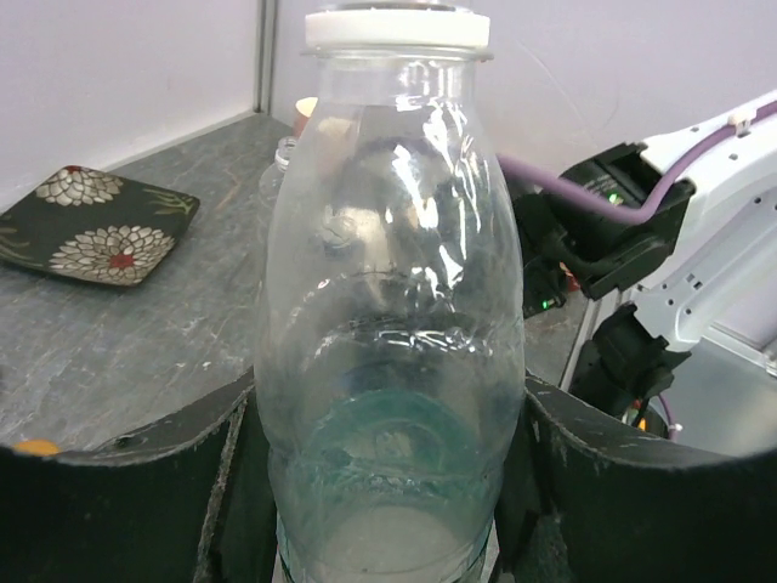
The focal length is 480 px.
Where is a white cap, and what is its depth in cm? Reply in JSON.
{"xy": [344, 27], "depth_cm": 7.2}
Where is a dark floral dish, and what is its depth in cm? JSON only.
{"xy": [90, 225], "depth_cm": 59.8}
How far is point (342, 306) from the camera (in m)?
0.077
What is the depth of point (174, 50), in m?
0.734
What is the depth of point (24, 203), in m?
0.585
